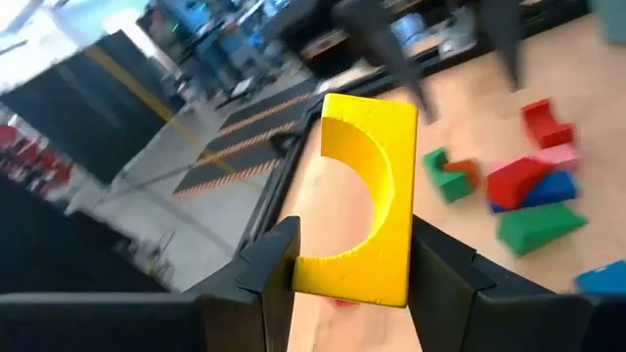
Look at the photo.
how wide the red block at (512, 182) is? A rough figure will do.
3 cm
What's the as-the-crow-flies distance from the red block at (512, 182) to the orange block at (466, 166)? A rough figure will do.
5 cm
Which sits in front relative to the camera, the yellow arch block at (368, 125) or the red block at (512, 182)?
the yellow arch block
